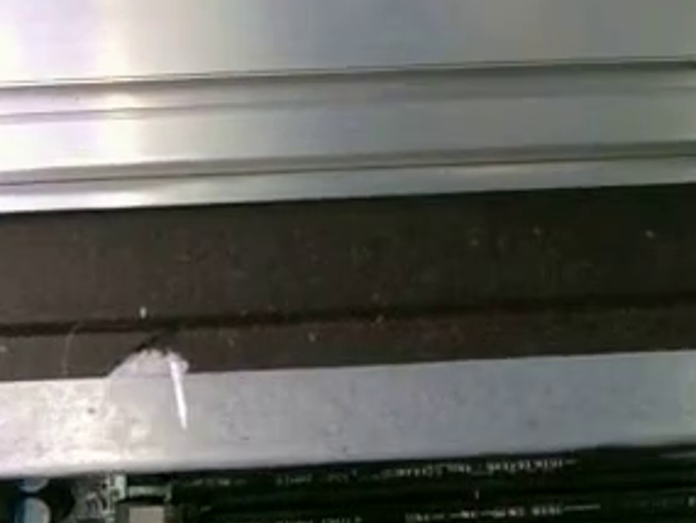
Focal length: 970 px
Compare pixel x=663, y=304 with pixel x=277, y=152: which one is closer to the camera? Use a full sentence.
Answer:
Of the two, pixel x=663, y=304 and pixel x=277, y=152, the one nearest the camera is pixel x=663, y=304.
Compare pixel x=1, y=32 with pixel x=655, y=494: which one is closer to the camera? Use a full sentence.
Answer:
Of the two, pixel x=1, y=32 and pixel x=655, y=494, the one nearest the camera is pixel x=655, y=494.
Compare pixel x=208, y=326 with pixel x=3, y=79: which one is closer to the camera? Use a full sentence.
Answer:
Of the two, pixel x=208, y=326 and pixel x=3, y=79, the one nearest the camera is pixel x=208, y=326.
